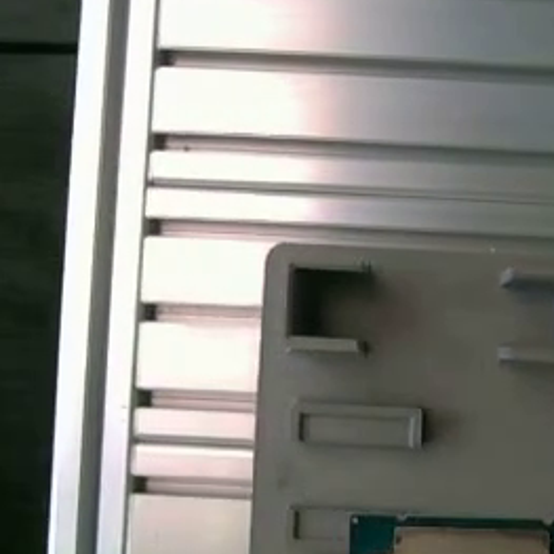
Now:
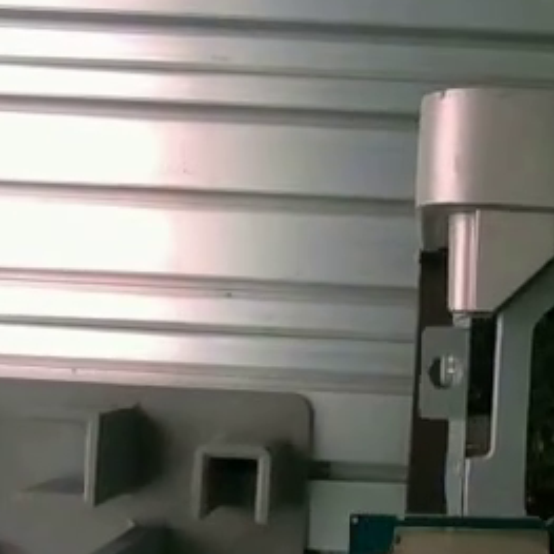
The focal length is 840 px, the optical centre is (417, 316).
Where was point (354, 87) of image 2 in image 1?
out of view
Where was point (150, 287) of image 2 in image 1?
out of view
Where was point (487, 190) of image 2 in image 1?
out of view
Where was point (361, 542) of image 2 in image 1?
on the gripper
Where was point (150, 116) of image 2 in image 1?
out of view
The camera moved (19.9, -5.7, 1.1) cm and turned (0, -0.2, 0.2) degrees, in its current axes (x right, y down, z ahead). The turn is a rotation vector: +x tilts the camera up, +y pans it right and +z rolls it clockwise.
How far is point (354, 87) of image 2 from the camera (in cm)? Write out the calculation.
Match in image 1: out of view, so can't triangulate
Estimated depth ≈ 38.1 cm
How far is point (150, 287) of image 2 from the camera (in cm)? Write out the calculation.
Match in image 1: out of view, so can't triangulate
Estimated depth ≈ 37.9 cm
